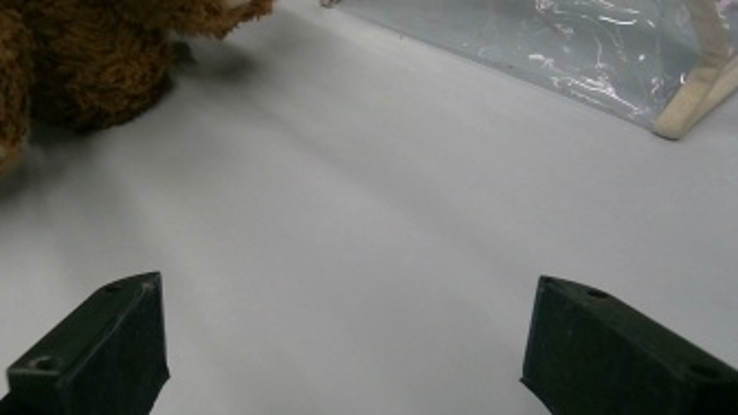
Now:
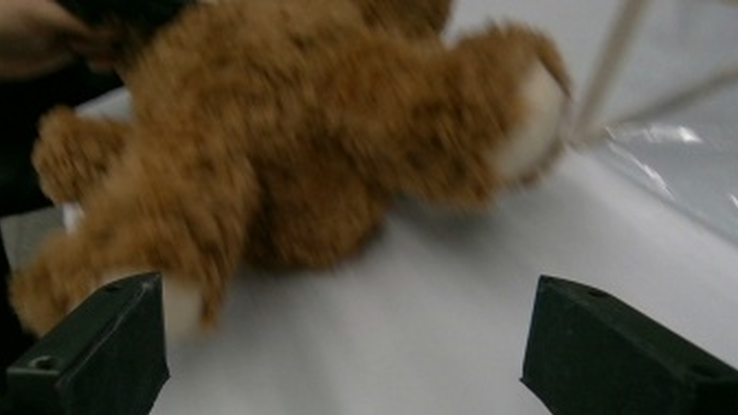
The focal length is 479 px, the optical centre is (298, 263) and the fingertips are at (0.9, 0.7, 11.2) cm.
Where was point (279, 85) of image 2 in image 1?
out of view
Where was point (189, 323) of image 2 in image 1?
out of view
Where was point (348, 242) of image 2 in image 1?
[139, 90]
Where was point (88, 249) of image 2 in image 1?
out of view
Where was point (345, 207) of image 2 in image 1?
[123, 53]
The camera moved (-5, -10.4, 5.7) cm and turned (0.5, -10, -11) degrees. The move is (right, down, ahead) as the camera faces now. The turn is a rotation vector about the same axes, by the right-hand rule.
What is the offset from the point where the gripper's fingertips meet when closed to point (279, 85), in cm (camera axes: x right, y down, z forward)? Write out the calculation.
Match in image 1: out of view, so can't triangulate
Depth by eye ≈ 20.8 cm
Right of the camera = (x - centre x) × depth / focal length = (279 - 298) × 20.8 / 479 = -0.8 cm
Down from the camera = (y - centre y) × depth / focal length = (85 - 263) × 20.8 / 479 = -7.7 cm
Offset = (right, down, depth) - fingertips = (-0.8, -7.7, 20.8) - (0.9, 0.7, 11.2) = (-1.7, -8.4, 9.6) cm
Would the fingertips close on that exact spot? no
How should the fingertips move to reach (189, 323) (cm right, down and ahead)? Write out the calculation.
Match in image 1: out of view, so can't triangulate
Depth by eye ≈ 19.5 cm
Right of the camera = (x - centre x) × depth / focal length = (189 - 298) × 19.5 / 479 = -4.4 cm
Down from the camera = (y - centre y) × depth / focal length = (323 - 263) × 19.5 / 479 = 2.4 cm
Offset = (right, down, depth) - fingertips = (-4.4, 2.4, 19.5) - (0.9, 0.7, 11.2) = (-5.3, 1.7, 8.3) cm
Would the fingertips close on that exact spot? no
